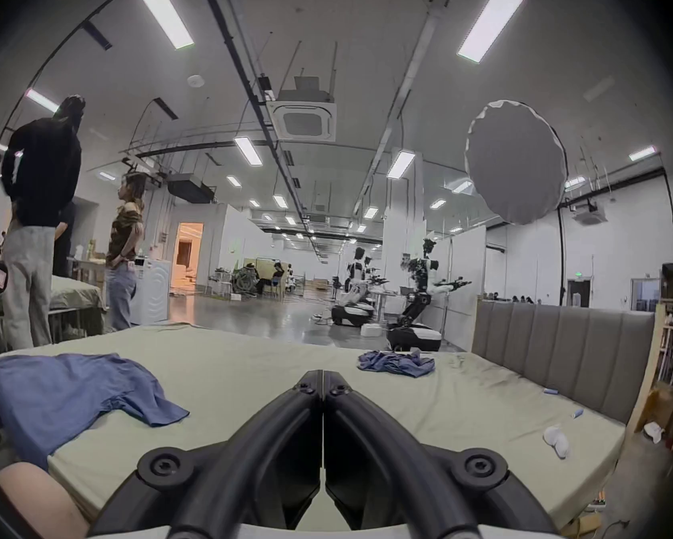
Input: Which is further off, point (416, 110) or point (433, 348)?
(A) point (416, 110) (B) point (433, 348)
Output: A
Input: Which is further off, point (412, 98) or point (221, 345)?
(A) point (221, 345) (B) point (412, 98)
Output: B
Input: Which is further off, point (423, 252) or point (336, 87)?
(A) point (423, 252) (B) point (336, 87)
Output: B
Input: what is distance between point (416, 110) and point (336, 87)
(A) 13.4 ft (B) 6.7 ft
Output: B
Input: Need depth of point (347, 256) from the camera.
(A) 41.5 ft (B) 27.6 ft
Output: B
